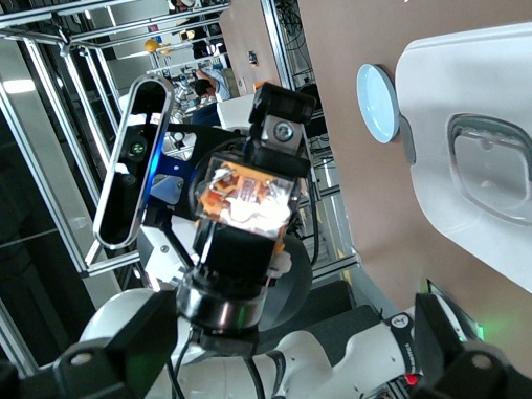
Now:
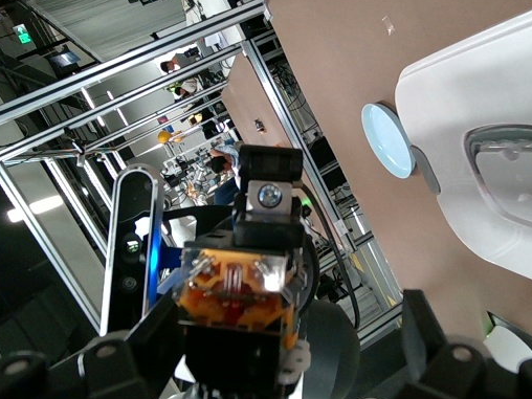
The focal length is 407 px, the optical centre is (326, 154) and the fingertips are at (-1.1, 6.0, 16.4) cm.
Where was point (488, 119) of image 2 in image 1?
[475, 108]
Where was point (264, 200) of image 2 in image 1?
[278, 134]
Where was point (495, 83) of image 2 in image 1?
[490, 77]
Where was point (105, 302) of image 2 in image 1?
[105, 192]
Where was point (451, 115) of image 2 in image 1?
[443, 96]
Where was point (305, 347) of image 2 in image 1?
[287, 257]
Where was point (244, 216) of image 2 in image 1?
[260, 143]
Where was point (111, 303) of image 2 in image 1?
[110, 194]
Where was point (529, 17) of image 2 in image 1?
out of view
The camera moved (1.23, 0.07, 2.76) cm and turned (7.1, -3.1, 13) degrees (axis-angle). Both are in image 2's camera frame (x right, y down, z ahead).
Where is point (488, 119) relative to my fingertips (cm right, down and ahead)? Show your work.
In image 1: (475, 108)
Lens distortion: small
With the camera's turn undone = (475, 108) rotated by (-7.1, 3.1, -13) degrees = (490, 123)
Disparity in y = 123 − 119 = 4 px, too small to triangulate
Depth ≈ 33.6 cm
Right of the camera = (x − centre x) × depth / focal length = (488 − 326) × 33.6 / 407 = 13.4 cm
Down from the camera = (y − centre y) × depth / focal length = (119 − 154) × 33.6 / 407 = -2.9 cm
Offset = (right, down, depth) − fingertips = (13.4, -2.9, 33.6) − (-1.1, 6.0, 16.4) = (14.5, -8.9, 17.2) cm
Between the fingers? no
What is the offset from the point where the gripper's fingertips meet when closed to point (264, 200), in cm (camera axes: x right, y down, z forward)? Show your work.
In image 1: (278, 134)
Lens distortion: small
With the camera's turn undone = (278, 134) rotated by (-7.1, 3.1, -13) degrees = (302, 193)
Disparity in x = 302 − 264 = 38 px
Pixels from centre = 302 − 326 = -24 px
Depth = (focal length × move right − pixels from centre × move ahead) / disparity = (407 × 1.23 − (-24) × 2.76) / 38 = (500.61 − (-66.24)) / 38 = 566.85 / 38 = 14.9 cm
Right of the camera = (x − centre x) × depth / focal length = (264 − 326) × 14.9 / 407 = -2.3 cm
Down from the camera = (y − centre y) × depth / focal length = (200 − 154) × 14.9 / 407 = 1.7 cm
Offset = (right, down, depth) − fingertips = (-2.3, 1.7, 14.9) − (-1.1, 6.0, 16.4) = (-1.2, -4.3, -1.5) cm
Between the fingers? no
